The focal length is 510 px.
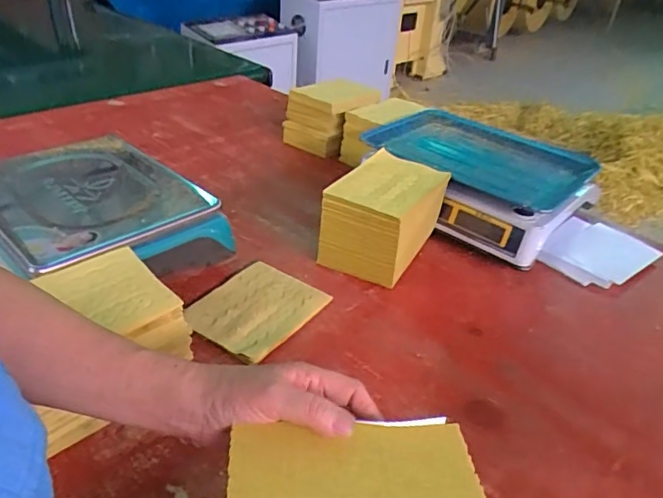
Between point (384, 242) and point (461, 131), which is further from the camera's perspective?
point (461, 131)

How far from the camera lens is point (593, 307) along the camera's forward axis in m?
0.692

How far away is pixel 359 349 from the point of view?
58.7 cm

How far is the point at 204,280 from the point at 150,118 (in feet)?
2.004

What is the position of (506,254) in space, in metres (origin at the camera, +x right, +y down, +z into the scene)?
(0.251, 0.008, 0.733)

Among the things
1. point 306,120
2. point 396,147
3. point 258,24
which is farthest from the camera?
point 258,24

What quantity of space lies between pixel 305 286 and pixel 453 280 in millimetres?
211

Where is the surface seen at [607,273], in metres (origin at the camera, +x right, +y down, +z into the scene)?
(0.404, 0.035, 0.749)

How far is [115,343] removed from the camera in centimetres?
37.5

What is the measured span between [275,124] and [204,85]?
0.284 meters

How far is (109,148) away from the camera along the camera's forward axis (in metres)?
0.729

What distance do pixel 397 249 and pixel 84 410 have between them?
15.89 inches

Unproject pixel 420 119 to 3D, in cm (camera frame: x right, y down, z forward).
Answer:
(16.7, -24.2, 95.4)

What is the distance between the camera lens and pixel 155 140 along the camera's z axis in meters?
1.014

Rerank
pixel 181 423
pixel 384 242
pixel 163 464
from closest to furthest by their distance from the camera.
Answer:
pixel 181 423
pixel 163 464
pixel 384 242

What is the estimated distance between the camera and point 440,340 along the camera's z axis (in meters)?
0.613

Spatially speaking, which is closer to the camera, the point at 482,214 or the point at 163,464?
the point at 163,464

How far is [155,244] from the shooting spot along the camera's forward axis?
1.959 feet

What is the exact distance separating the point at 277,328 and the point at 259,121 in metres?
0.669

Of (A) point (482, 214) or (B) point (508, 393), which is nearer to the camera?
(B) point (508, 393)

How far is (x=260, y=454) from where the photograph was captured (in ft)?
1.108

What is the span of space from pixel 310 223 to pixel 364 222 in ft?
0.579

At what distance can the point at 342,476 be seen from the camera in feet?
1.084
